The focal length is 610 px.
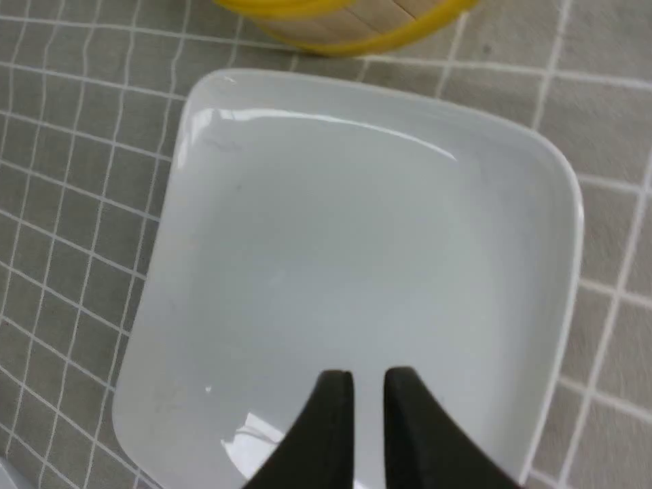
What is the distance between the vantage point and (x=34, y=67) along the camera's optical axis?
531 millimetres

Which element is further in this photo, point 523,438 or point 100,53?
point 100,53

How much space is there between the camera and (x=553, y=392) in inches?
10.46

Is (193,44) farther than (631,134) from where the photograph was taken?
Yes

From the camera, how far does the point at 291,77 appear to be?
0.342 metres

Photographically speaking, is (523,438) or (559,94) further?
(559,94)

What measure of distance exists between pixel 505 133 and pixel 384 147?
0.070 metres

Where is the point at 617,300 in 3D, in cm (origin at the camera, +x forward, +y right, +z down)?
(25.5, 12.2, 2.3)

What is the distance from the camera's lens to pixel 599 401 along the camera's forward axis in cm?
25.5

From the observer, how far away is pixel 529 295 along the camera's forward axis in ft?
0.868

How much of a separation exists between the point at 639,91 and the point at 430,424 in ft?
0.733

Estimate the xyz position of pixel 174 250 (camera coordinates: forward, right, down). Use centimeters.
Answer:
(39.8, -9.7, 0.4)

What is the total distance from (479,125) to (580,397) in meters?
0.126

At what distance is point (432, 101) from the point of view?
288 mm

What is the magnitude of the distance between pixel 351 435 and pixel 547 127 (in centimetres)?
22.1

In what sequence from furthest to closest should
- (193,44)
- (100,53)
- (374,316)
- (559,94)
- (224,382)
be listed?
(100,53) > (193,44) > (224,382) > (374,316) > (559,94)

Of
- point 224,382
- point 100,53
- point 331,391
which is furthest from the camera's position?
point 100,53

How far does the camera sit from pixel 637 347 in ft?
0.816

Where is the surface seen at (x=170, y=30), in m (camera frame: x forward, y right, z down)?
(0.434, -0.108, -0.148)

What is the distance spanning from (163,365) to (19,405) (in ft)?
0.630

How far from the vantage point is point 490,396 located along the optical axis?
0.275 m

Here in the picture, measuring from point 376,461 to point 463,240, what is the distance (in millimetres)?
120

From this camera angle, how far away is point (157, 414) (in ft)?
1.282
